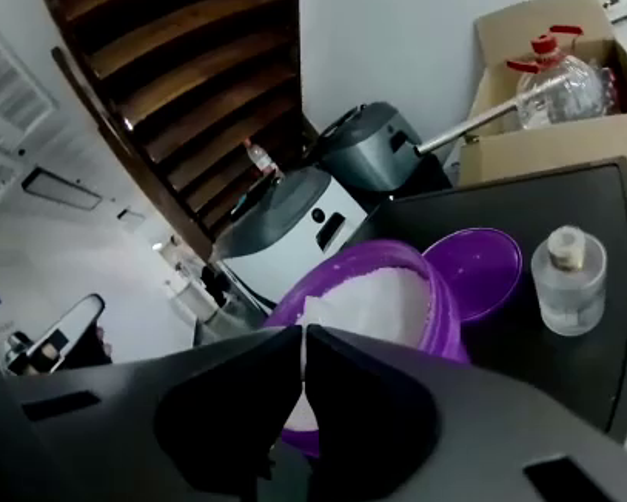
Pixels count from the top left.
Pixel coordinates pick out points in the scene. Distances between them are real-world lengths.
Measured point to point, the spot at pixel (327, 56) and the spot at pixel (244, 133) are 0.787 meters apart.
The estimated depth of the spot at pixel (244, 133) from the camera is 1.485 meters.
The spot at pixel (171, 77) lies at roughly 0.853 meters from the camera.
The image puts the spot at pixel (117, 333) at a depth of 1.843 meters.
Judging by eye, the spot at pixel (338, 264) is 0.239 meters from the camera.
